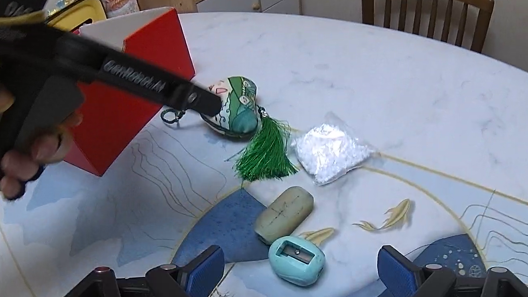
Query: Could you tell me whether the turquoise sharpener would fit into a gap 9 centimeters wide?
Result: Yes
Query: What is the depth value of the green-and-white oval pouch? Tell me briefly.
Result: Looks like 27.9 centimeters.
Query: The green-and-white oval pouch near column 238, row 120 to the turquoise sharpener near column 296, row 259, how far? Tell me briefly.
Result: Roughly 15.0 centimeters.
